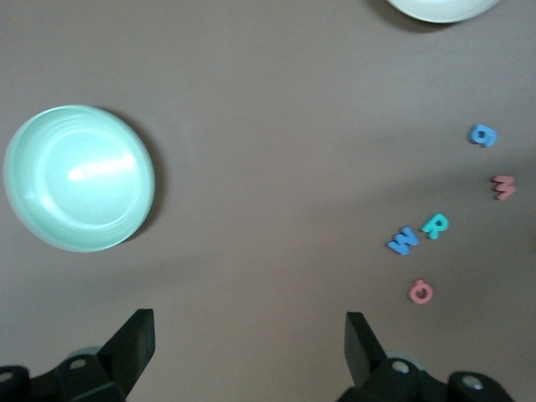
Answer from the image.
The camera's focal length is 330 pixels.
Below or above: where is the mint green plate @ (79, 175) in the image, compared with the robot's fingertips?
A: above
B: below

A

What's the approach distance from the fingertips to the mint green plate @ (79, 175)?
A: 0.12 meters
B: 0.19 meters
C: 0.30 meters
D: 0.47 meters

C

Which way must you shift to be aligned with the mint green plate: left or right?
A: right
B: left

B

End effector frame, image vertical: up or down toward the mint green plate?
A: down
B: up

B

